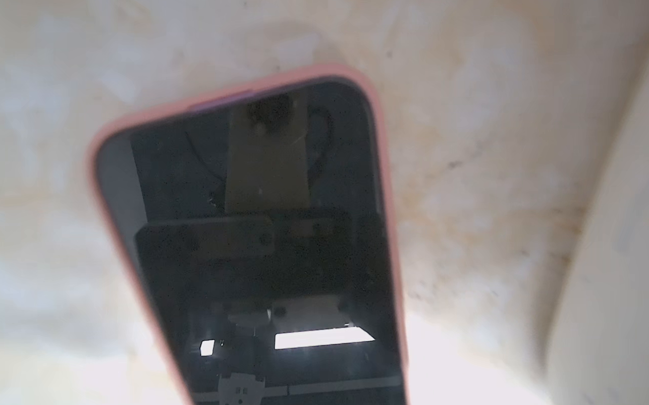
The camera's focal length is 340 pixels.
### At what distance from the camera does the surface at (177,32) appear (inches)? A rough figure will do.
About 3 inches.

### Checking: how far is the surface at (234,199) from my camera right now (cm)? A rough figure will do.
Depth: 9 centimetres.

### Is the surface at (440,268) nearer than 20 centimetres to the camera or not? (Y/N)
Y.

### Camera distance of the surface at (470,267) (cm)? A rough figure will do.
The surface at (470,267) sits about 11 centimetres away.

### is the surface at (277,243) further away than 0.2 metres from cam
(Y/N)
N.

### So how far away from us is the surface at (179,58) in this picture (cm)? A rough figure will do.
8 centimetres or so.

